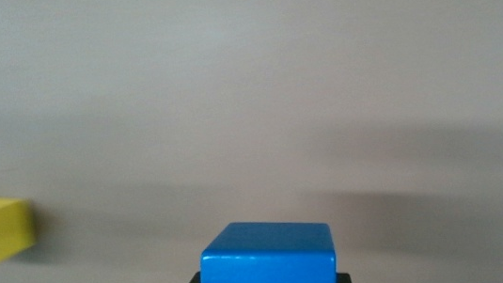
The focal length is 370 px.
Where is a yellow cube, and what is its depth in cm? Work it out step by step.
Location: (13, 227)
Edge pixels: (17, 198), (17, 254)
Size in pixels = 254 − 198 = 56 px
Physical size ≈ 5.3 cm
Depth = focal length × physical size ÷ size in pixels = 370 × 5.3 ÷ 56 = 35.0 cm
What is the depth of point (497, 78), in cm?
28.5
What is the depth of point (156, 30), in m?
0.31
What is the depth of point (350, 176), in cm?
31.5
